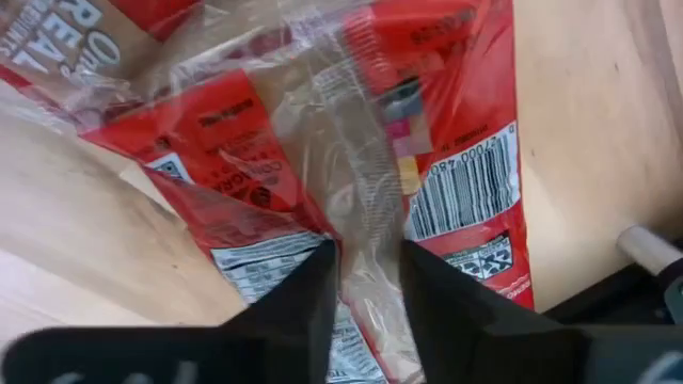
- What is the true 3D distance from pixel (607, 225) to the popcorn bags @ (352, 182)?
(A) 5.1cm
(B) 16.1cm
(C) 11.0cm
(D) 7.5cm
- (C)
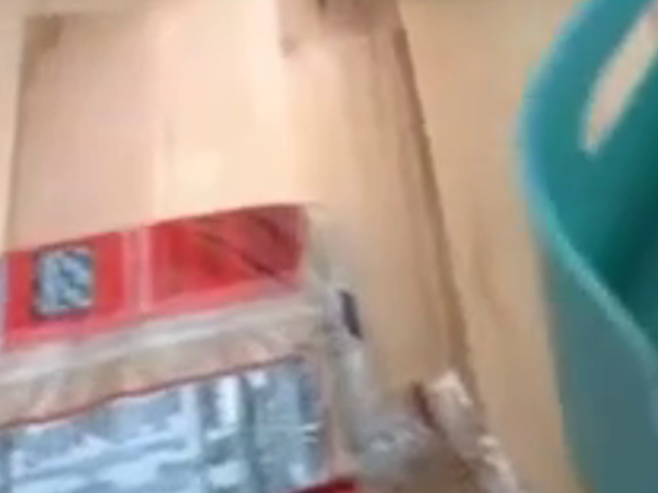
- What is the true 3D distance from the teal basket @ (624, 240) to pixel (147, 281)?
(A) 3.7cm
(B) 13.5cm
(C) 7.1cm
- (B)
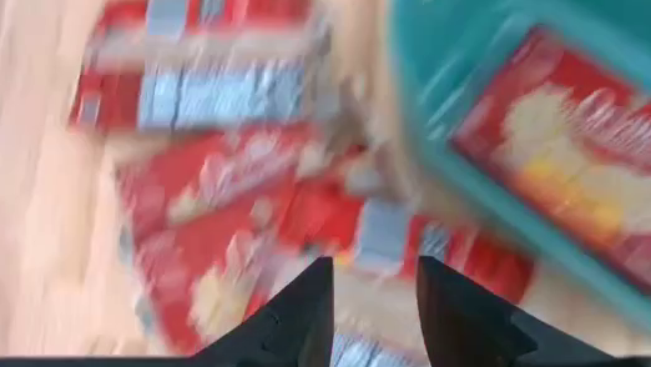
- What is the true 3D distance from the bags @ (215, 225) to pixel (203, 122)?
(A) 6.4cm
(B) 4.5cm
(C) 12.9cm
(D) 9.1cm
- (A)
